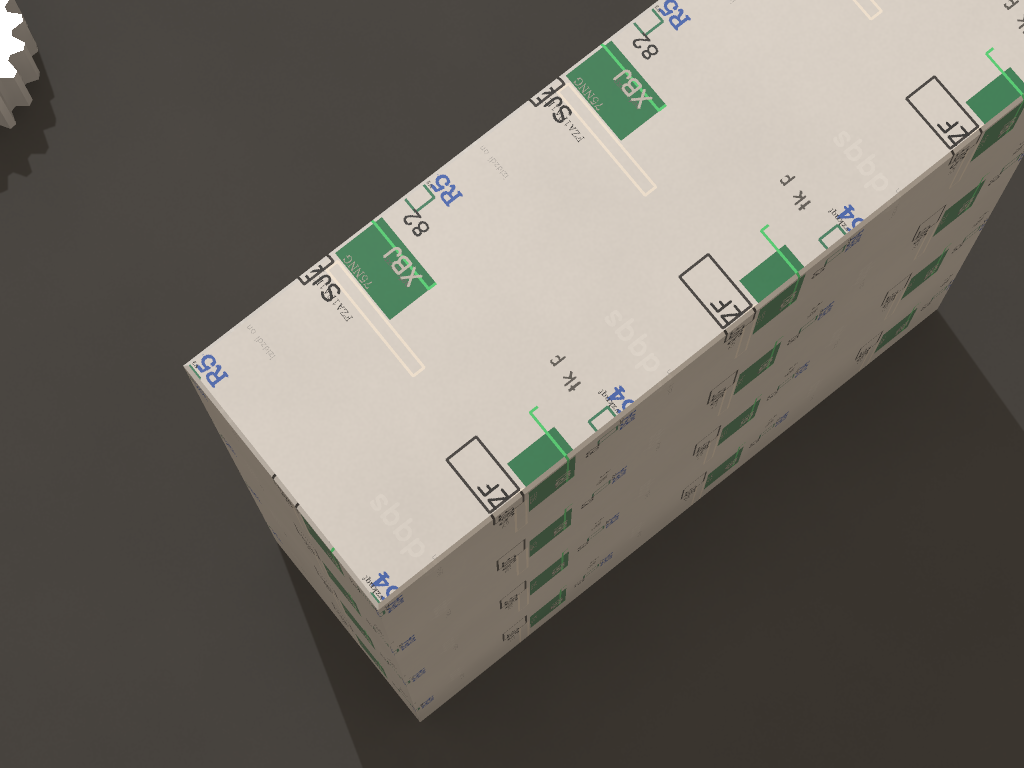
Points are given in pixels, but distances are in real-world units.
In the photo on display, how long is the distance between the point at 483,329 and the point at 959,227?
0.145m

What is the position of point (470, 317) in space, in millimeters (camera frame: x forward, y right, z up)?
(534, -8, 12)

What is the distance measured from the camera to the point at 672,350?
0.533 metres

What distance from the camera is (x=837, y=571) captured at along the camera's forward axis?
724 millimetres

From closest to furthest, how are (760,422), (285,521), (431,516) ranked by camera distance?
(431,516) → (285,521) → (760,422)

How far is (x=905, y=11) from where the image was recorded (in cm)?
54.7

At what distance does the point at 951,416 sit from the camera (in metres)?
0.732

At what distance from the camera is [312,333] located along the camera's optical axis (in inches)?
21.03

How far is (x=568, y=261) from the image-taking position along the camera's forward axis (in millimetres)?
537

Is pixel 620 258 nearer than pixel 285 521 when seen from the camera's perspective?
Yes

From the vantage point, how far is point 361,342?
1.751ft

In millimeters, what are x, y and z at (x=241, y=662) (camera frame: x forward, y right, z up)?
(720, -67, -69)

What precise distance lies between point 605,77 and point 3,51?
0.237 metres

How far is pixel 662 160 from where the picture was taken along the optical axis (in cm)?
54.1

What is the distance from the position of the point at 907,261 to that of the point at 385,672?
164 mm

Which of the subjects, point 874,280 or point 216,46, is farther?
point 216,46

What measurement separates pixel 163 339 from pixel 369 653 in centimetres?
10.1
